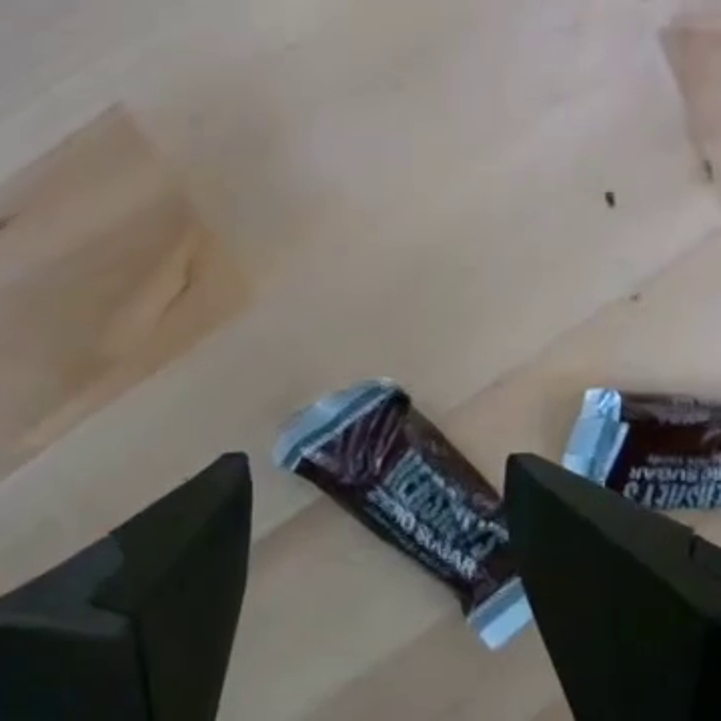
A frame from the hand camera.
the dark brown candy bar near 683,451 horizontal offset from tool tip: 7 centimetres to the right
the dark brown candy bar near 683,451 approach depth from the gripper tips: 3 centimetres
